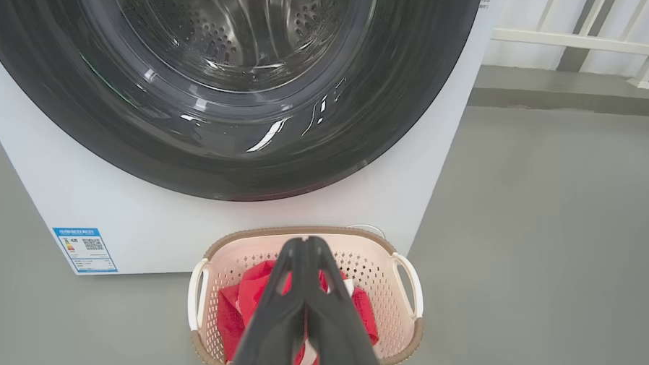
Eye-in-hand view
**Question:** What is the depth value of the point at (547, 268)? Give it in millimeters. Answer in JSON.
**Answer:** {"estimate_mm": 698}

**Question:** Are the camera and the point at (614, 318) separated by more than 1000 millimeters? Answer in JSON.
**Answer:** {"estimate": false}

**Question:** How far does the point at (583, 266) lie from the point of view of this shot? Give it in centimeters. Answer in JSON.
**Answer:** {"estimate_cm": 71.2}

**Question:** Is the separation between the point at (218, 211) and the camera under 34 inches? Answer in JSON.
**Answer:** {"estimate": true}

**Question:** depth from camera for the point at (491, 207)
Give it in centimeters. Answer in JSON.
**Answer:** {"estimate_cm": 83.7}

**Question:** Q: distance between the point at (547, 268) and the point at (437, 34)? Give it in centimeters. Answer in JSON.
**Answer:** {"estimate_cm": 56.6}

